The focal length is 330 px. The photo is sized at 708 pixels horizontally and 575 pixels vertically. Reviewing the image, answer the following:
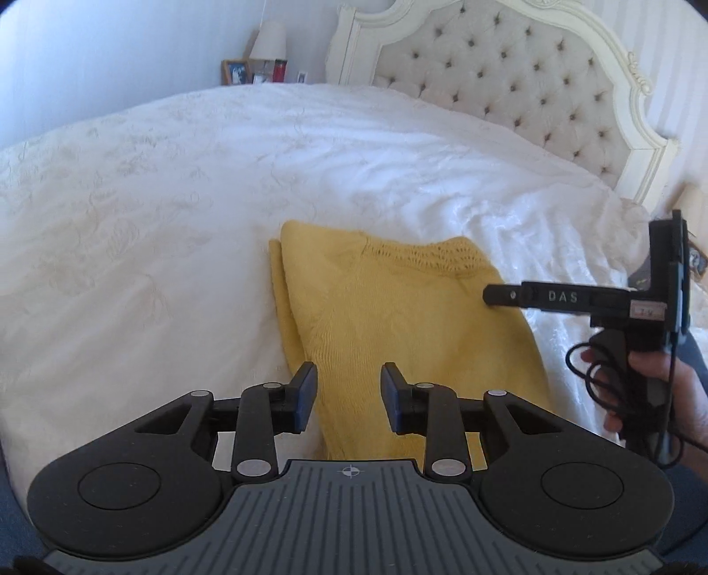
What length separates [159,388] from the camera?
0.546 feet

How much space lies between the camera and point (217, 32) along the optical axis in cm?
118.8

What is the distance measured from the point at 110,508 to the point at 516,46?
162.9cm

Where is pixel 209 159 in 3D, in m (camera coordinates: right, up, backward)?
(-0.204, 0.197, -0.413)

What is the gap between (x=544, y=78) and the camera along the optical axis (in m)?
1.00

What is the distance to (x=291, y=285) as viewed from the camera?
23.8cm

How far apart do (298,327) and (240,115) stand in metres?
0.58

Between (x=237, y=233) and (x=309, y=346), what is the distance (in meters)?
0.16

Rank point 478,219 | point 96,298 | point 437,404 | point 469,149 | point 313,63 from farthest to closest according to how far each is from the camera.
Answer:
point 313,63, point 469,149, point 478,219, point 96,298, point 437,404

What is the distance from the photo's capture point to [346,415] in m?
0.17

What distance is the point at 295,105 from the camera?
73.8 centimetres

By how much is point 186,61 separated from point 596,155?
1972 mm

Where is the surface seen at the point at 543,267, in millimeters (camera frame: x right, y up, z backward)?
(275, 40, -411)

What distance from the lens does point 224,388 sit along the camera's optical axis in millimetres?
179

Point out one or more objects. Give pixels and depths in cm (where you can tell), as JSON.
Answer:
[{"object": "mustard knitted garment", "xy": [398, 319]}, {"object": "tufted headboard", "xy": [509, 87], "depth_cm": 109.5}, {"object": "white bedspread", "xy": [154, 200], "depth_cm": 31.2}]

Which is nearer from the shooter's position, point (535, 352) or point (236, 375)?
point (236, 375)

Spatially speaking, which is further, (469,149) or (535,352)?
(469,149)

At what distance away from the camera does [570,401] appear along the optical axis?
0.803 ft
